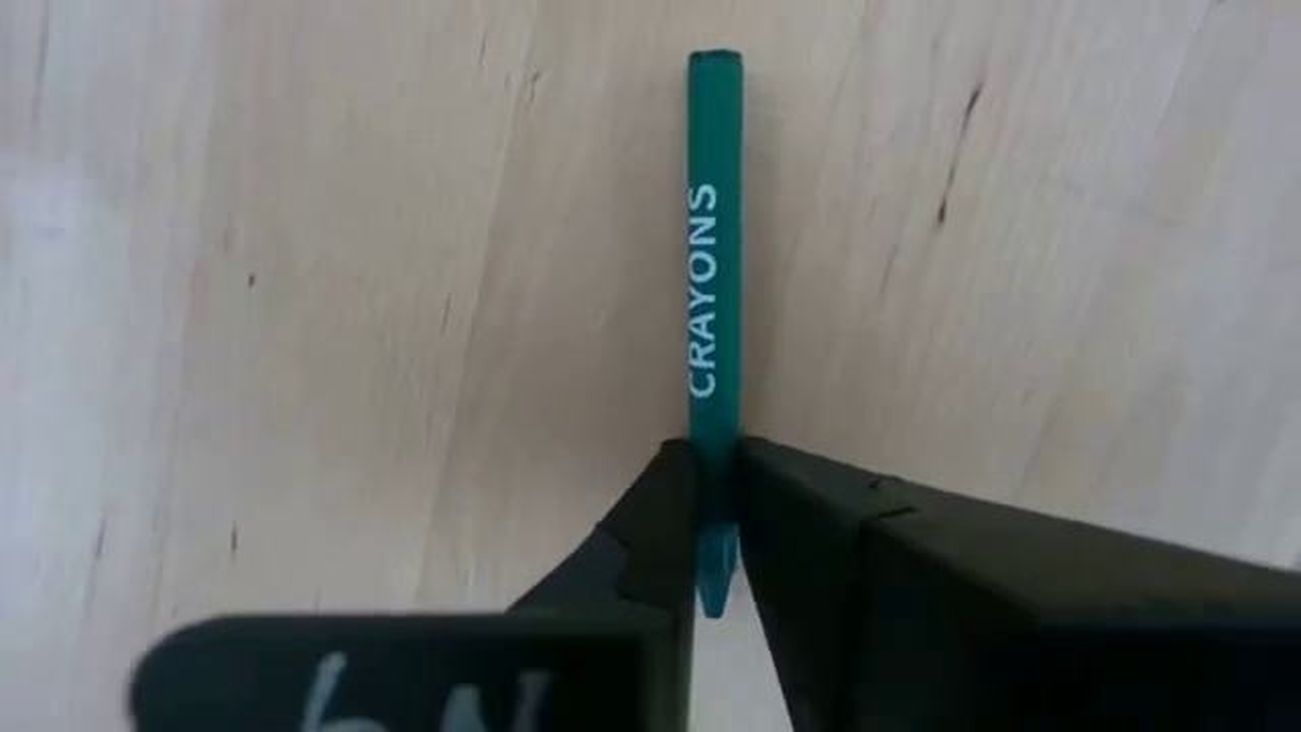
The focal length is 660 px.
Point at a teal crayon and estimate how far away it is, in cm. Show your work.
Location: (716, 287)
Edges: (714, 49), (714, 617)
Apparent size = 617 − 49 = 568 px
Actual size ≈ 8.2 cm
Distance from the camera = focal length × actual size ÷ apparent size = 660 × 8.2 ÷ 568 = 9.5 cm
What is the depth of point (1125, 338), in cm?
9.6
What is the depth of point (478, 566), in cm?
10.9
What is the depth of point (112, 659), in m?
0.116
